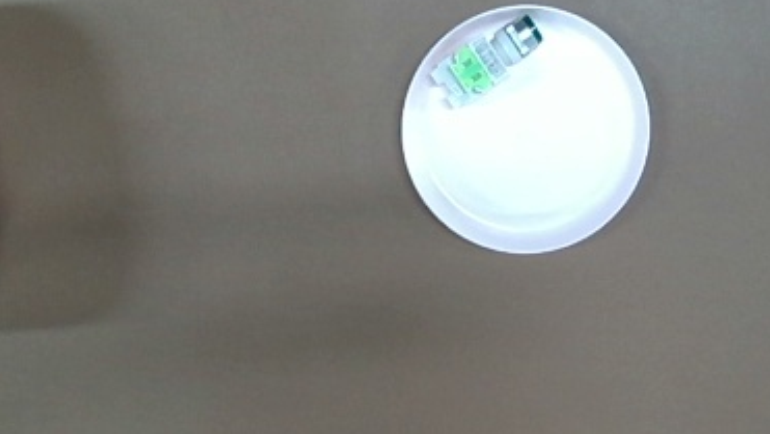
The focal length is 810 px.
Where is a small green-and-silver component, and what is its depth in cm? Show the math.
Pixel: (478, 65)
Edges: (446, 91), (534, 25)
Size in the image = sqrt((534 - 446)^2 + (91 - 25)^2) = 110 px
True size ≈ 7.9 cm
Depth = focal length * true size / size in the image = 810 * 7.9 / 110 = 58.2 cm
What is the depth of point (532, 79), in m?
0.608
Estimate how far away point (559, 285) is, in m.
0.632
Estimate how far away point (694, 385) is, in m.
0.640
